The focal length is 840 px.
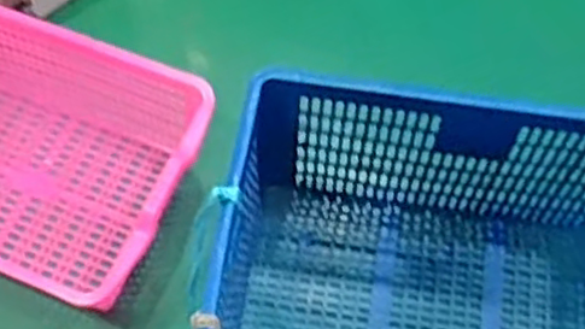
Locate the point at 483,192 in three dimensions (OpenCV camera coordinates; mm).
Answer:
(266, 40, 1188)

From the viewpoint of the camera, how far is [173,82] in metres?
1.240

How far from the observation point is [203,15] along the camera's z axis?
64.11 inches

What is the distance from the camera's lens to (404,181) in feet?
3.925

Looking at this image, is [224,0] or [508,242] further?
[224,0]

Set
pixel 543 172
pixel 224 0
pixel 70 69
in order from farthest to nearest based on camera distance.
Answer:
1. pixel 224 0
2. pixel 70 69
3. pixel 543 172

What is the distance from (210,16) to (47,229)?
2.038 feet

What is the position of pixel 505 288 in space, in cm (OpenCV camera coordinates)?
(30.1, 17.6, 119.3)

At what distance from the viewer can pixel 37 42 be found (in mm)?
1284

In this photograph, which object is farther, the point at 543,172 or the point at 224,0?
the point at 224,0

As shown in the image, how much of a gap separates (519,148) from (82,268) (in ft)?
2.026

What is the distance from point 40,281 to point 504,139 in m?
0.664

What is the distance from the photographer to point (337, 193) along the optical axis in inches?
48.56

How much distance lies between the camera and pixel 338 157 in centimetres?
117.6

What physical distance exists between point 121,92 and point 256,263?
336 mm

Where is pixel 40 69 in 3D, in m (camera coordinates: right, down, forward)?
(-0.391, -0.147, 1.300)

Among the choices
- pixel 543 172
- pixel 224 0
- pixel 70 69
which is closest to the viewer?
pixel 543 172

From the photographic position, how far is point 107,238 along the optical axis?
120.3cm

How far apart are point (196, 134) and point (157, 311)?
261 millimetres

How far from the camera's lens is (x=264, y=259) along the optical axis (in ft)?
3.958

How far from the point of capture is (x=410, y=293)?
46.95 inches

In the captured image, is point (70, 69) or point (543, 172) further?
point (70, 69)

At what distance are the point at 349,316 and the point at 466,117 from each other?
0.330 meters
